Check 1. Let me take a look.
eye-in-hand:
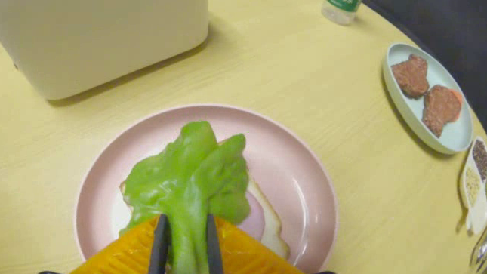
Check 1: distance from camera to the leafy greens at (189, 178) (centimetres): 14
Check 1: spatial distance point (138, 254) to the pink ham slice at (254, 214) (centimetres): 10
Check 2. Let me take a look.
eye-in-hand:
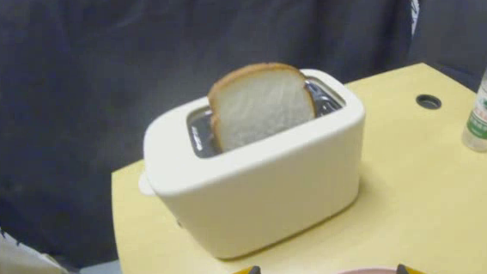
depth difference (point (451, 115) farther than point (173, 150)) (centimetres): 19
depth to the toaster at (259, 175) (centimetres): 23
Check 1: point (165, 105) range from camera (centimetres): 24
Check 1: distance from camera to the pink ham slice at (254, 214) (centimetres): 17
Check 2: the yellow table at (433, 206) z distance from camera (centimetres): 31
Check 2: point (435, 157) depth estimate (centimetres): 37
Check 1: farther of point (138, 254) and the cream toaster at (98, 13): cream toaster at (98, 13)
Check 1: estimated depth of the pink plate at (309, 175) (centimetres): 20
